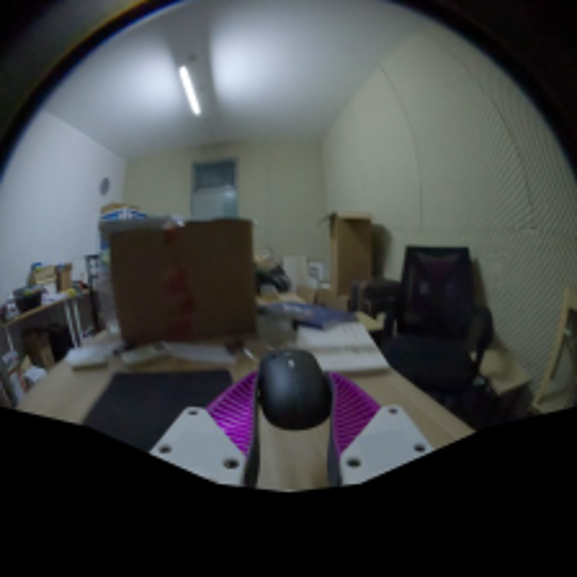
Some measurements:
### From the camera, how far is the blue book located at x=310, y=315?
660 millimetres.

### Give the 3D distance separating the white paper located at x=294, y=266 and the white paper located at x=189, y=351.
3131 millimetres.

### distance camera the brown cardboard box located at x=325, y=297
2536 millimetres.

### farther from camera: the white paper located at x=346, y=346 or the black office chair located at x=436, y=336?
The black office chair.

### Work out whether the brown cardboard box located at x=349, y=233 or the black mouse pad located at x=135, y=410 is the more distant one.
The brown cardboard box.

